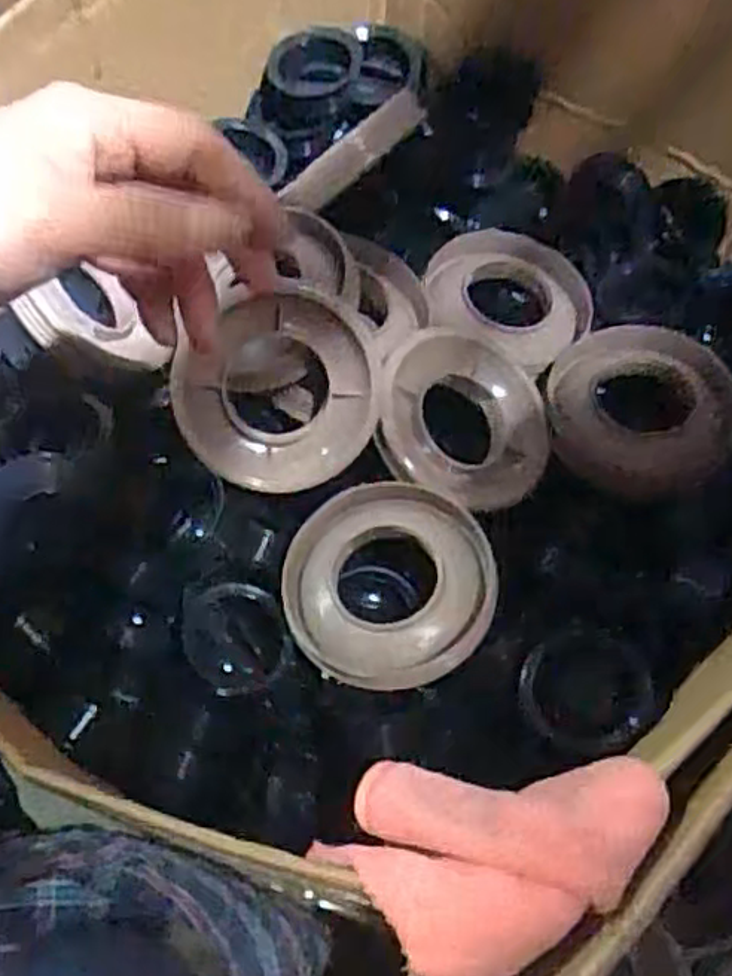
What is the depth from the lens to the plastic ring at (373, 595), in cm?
55.3
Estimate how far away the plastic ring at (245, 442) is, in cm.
57.2
